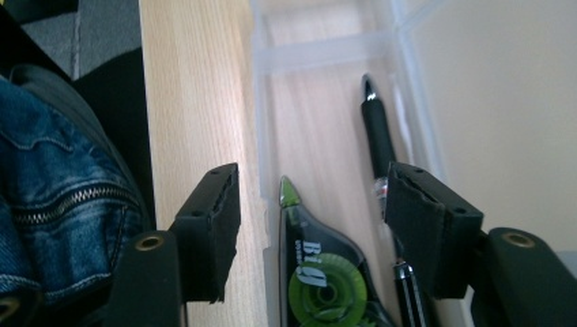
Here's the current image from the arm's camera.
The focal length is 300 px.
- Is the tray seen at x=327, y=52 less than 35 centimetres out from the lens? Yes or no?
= Yes
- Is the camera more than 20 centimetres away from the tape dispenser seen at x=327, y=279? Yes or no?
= No
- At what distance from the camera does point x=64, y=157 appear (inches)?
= 7.8
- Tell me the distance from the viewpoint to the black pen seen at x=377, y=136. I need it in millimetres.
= 138
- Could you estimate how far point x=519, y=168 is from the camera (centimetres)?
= 13.6
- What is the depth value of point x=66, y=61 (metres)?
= 1.002
